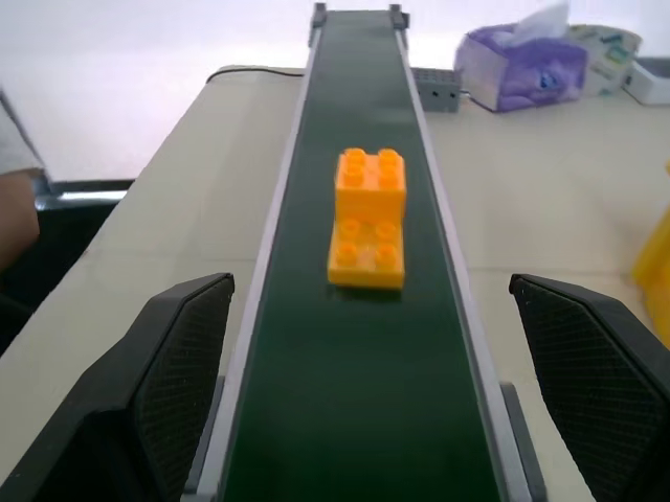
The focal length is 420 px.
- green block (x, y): Green block not found
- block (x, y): x=367, y=218
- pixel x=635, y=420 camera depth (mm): 60
